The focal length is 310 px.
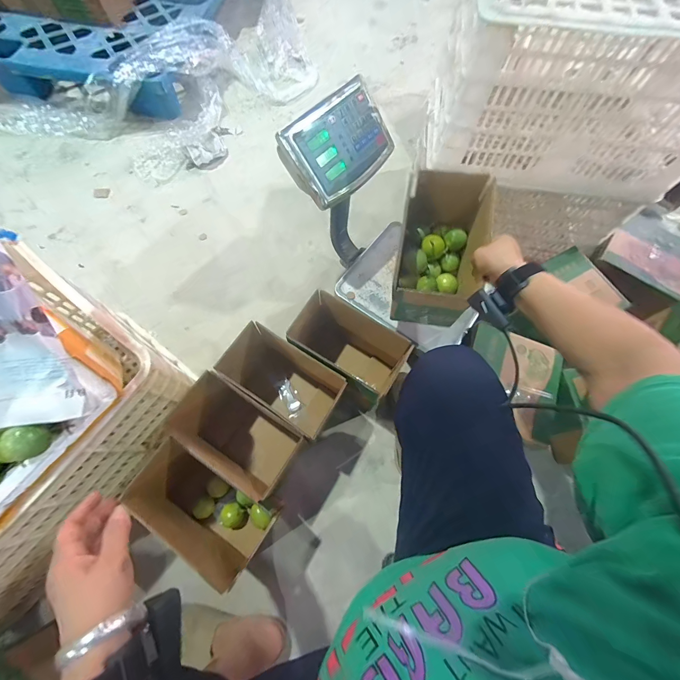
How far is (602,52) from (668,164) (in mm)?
309

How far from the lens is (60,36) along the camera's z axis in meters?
1.028

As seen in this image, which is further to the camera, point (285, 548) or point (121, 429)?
point (285, 548)

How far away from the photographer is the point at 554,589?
20.3 centimetres

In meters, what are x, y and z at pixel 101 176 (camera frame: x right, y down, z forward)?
(-0.770, -0.530, 1.005)

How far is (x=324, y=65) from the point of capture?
1204 mm

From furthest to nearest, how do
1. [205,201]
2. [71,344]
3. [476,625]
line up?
[205,201], [71,344], [476,625]

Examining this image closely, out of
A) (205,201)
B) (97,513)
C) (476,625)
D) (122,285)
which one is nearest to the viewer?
(476,625)

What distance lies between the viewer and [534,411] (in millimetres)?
655

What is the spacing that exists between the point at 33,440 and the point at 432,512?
0.506 metres

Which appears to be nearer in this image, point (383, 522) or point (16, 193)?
point (383, 522)

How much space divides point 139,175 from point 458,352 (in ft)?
3.730

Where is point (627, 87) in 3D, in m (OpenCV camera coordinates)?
(0.467, -0.411, 0.512)

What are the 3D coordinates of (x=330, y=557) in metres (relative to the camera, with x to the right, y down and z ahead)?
(-0.020, 0.463, 0.666)

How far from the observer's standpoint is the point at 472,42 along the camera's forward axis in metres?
0.507

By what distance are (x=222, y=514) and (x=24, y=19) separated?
169.2 centimetres

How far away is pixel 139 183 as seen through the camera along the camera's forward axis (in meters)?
0.993

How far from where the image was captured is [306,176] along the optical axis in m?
0.589

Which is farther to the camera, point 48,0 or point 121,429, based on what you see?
point 48,0

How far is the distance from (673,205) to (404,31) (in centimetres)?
117.4

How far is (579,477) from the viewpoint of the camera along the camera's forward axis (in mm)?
270

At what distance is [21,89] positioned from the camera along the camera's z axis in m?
1.021

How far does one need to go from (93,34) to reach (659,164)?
1665 millimetres
